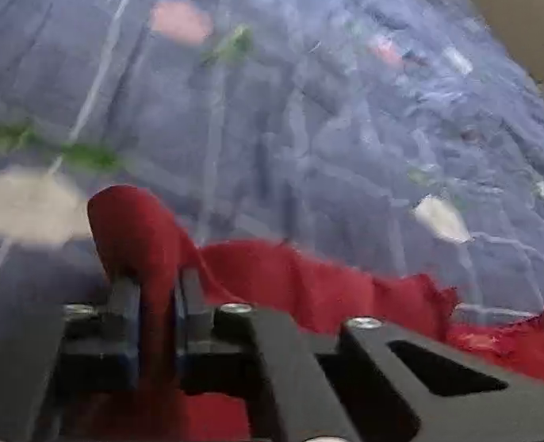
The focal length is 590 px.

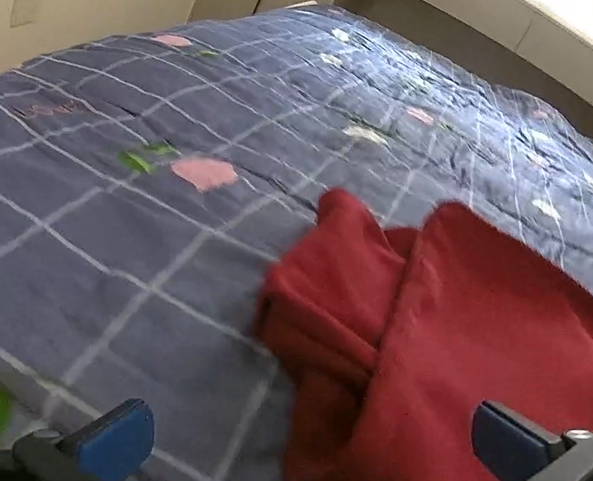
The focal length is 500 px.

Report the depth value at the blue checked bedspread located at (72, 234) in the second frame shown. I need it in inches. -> 9.3
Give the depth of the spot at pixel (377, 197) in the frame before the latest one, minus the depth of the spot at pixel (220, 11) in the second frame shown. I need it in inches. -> -62.8
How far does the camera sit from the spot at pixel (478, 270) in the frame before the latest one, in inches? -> 13.7
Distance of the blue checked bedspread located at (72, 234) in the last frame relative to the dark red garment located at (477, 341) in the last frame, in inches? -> 9.0
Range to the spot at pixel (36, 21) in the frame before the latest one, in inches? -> 9.9
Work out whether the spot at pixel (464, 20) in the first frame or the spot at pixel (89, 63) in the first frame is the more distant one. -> spot at pixel (464, 20) in the first frame
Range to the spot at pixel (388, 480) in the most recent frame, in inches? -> 6.4
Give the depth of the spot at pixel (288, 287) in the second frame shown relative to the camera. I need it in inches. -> 8.5
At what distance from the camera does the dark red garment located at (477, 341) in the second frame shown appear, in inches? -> 10.8
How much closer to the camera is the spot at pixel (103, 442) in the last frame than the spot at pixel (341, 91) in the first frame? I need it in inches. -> 12.3
